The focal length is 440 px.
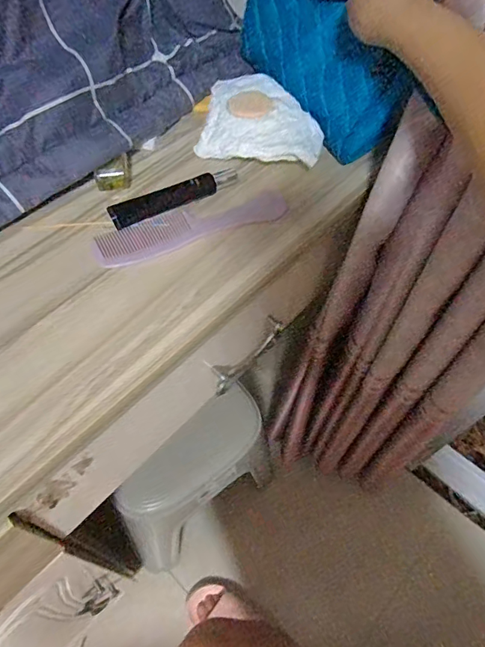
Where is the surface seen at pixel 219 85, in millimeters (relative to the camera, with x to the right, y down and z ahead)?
(-29, -294, 552)

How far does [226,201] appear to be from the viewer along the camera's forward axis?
0.484 meters

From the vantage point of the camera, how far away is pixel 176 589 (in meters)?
0.916

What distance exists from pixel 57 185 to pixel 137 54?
0.663 ft

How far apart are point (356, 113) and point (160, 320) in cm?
31.1

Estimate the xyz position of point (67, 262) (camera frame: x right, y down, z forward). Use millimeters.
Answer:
(-169, -59, 417)

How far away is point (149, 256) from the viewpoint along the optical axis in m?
0.429

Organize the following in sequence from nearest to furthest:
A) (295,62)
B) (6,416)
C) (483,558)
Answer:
(6,416)
(295,62)
(483,558)

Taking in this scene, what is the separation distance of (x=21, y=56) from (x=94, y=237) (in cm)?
18.9

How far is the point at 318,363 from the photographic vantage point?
67.8 centimetres

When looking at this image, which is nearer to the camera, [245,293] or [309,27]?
[245,293]

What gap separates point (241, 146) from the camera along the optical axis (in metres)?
0.509

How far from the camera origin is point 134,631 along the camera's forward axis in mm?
901

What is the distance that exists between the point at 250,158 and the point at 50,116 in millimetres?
216

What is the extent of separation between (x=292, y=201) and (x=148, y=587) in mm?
846

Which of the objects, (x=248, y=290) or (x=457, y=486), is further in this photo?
(x=457, y=486)

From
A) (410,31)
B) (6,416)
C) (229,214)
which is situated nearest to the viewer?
(6,416)

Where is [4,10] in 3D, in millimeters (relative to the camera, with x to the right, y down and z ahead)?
(-221, -290, 404)

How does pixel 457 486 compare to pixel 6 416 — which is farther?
pixel 457 486

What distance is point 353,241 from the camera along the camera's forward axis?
20.30 inches

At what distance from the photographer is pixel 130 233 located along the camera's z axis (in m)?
0.448

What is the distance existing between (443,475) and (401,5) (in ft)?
3.147

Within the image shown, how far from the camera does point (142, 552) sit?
0.897 meters
